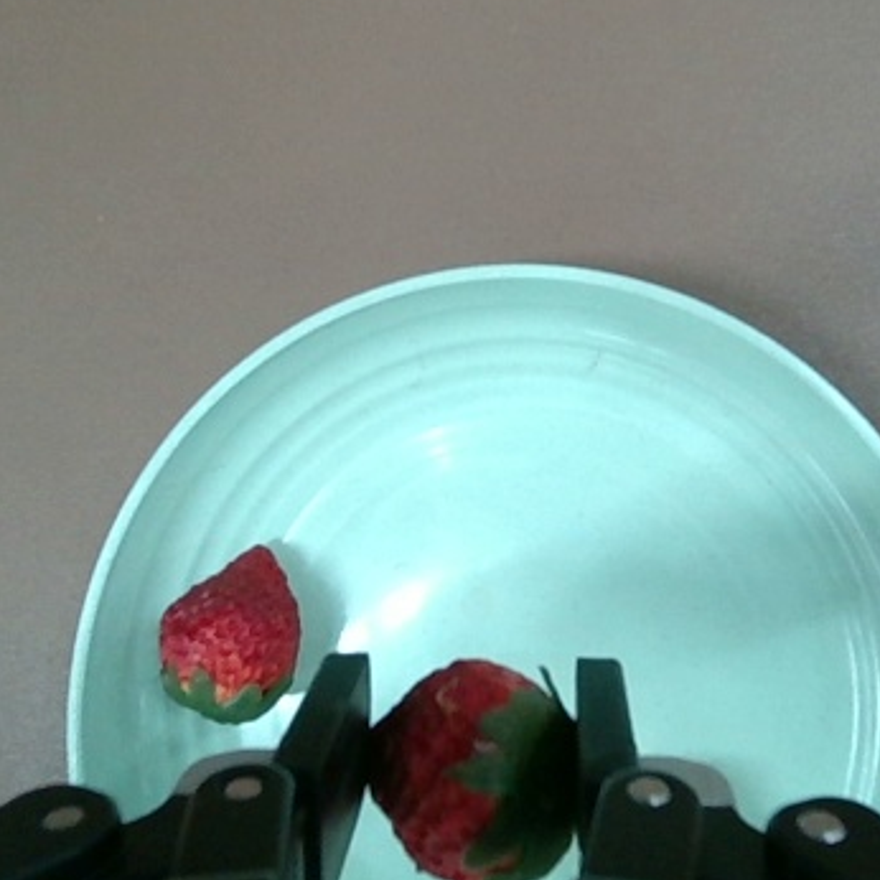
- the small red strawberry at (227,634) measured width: 1.3 inches
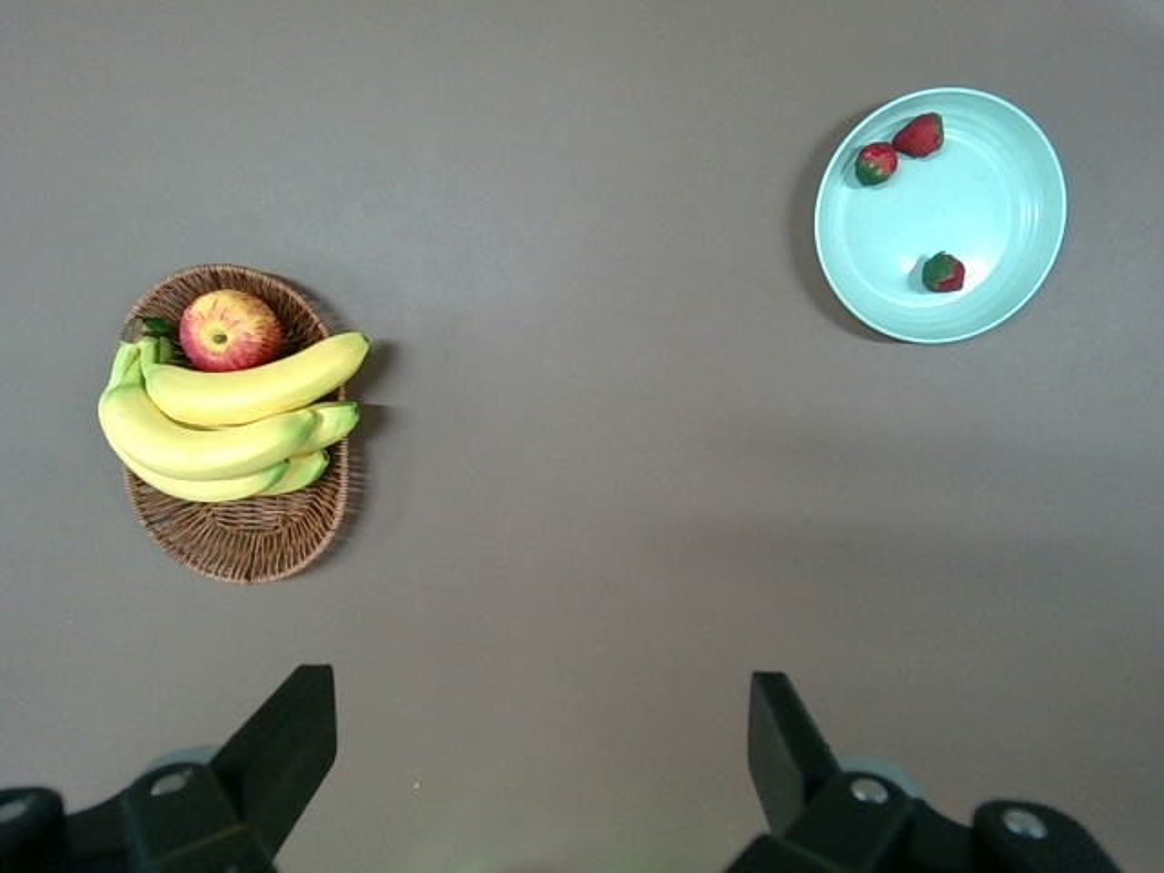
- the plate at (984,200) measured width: 7.7 inches
